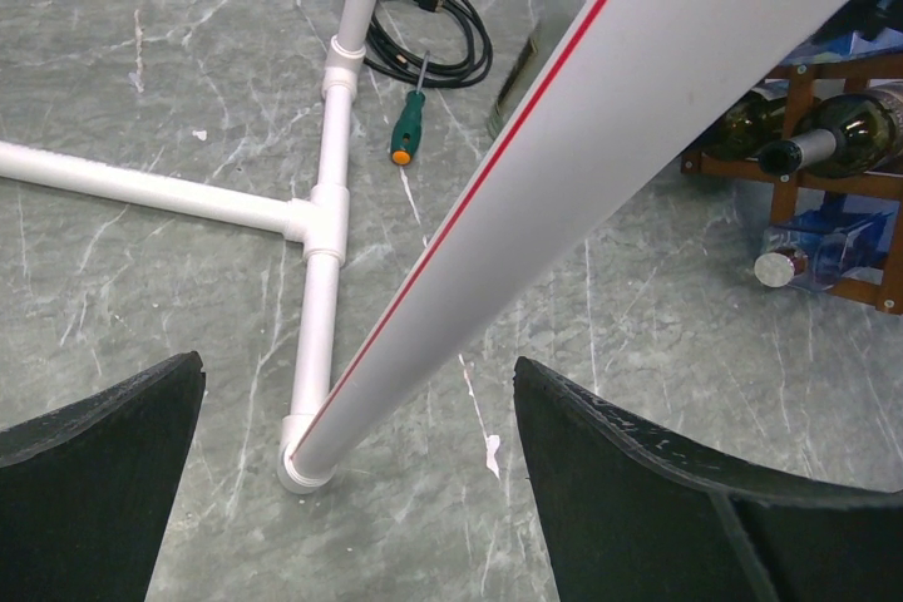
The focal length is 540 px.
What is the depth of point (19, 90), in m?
0.436
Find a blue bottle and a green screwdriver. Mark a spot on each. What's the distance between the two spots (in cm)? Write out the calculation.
Blue bottle: at (828, 243), depth ≈ 53.5 cm
Green screwdriver: at (408, 126), depth ≈ 51.3 cm
Offset across the image ≈ 43.6 cm
Depth offset = 53.5 - 51.3 = 2.2 cm
Straight-line distance = √(offset across the image² + depth offset²) = √(43.6² + 2.2²) = 43.7 cm
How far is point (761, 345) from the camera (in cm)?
55.8
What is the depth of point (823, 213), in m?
0.558
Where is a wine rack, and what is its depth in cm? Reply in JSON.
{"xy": [891, 301], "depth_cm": 49.5}
